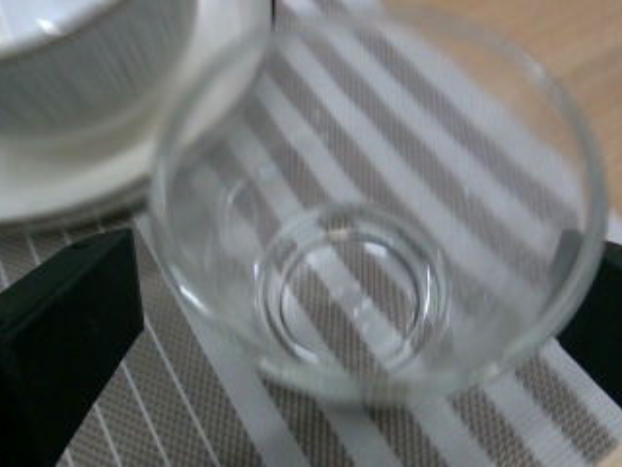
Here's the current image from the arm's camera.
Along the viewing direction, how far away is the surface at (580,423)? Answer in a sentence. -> It's 129 millimetres away.
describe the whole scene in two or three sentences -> A clear, round glass vessel sits between two black gripper fingers, over a grey-brown and white striped woven mat. At the upper left is a greyish bowl or cup on a pale plate. Some light wood surface shows at the upper right, and the picture is a bit blurry.
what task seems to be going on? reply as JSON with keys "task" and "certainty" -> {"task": "gripping or releasing a clear glass vessel at a place setting", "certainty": "medium; a still can't show whether it's being picked up or put down"}
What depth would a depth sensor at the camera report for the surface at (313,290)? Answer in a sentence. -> Its depth is about 149 millimetres.
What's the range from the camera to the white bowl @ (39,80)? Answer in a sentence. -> I'd estimate 112 millimetres.
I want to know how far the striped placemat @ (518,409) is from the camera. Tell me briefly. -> 131 millimetres, roughly.
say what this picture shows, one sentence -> A close view of an empty clear glass vessel between black gripper fingers over a striped mat, with a greyish bowl or cup on a plate beside it.
